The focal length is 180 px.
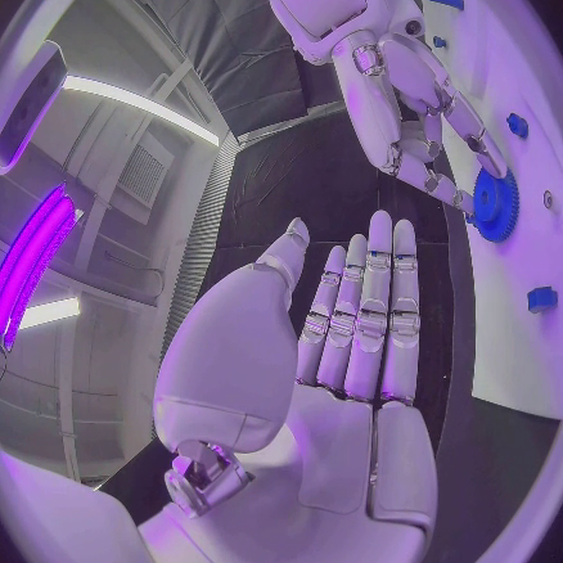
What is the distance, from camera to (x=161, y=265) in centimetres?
157.6

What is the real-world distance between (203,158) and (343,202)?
1.862m

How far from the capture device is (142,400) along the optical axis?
1298 mm

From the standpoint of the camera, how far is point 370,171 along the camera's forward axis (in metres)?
0.699

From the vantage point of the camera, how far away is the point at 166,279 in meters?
1.566

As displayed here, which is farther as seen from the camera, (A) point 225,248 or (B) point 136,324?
(B) point 136,324

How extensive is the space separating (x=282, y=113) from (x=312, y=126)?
27.3cm

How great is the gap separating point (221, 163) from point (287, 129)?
739 millimetres

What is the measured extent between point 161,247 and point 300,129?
160.8cm

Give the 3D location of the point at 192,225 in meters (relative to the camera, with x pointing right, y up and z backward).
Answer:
(-0.897, 0.453, -1.574)

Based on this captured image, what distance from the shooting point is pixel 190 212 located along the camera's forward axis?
170.2 centimetres

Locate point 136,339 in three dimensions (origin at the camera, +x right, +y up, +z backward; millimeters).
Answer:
(-1498, -481, -1388)

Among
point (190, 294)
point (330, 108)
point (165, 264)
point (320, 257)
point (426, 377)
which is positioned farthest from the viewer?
point (165, 264)

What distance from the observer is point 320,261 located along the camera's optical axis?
0.739 metres

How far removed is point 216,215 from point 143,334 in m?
1.277

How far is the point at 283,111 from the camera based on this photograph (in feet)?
3.376

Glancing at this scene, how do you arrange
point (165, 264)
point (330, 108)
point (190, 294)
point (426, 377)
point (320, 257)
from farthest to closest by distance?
1. point (165, 264)
2. point (190, 294)
3. point (330, 108)
4. point (320, 257)
5. point (426, 377)

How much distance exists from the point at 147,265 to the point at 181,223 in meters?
0.527

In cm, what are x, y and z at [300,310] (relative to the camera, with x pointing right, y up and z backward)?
(8.0, -10.0, -73.9)

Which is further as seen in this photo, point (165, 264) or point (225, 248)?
point (165, 264)

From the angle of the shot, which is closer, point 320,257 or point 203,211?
point 320,257

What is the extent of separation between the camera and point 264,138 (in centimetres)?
120.3

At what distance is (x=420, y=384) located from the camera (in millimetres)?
444
